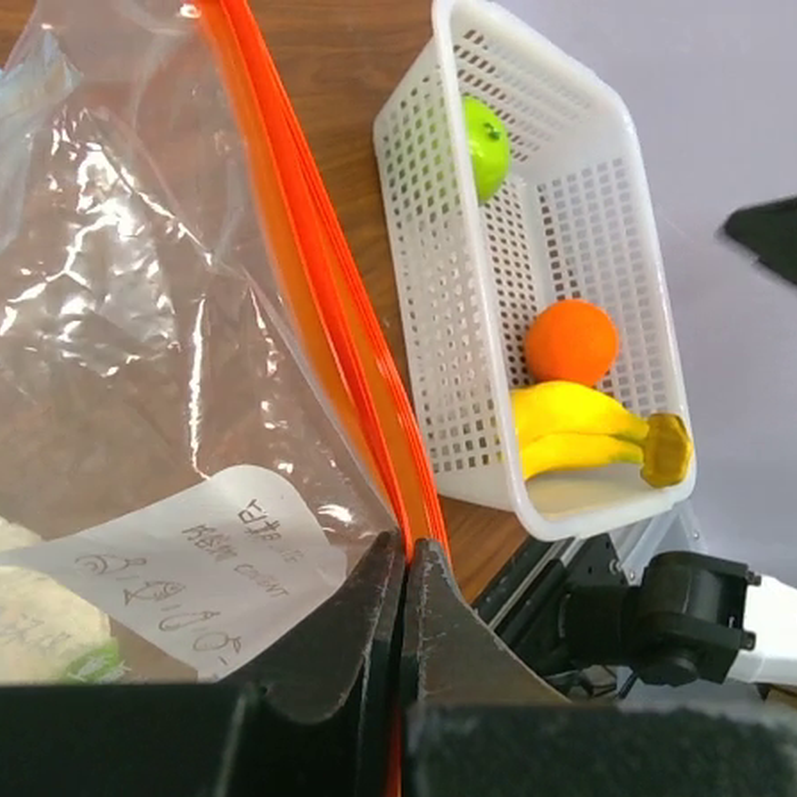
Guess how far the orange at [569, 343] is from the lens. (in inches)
Approx. 21.6 inches.
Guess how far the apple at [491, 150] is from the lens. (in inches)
Approx. 18.6 inches.
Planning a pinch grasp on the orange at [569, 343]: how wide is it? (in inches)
Approx. 2.9 inches.
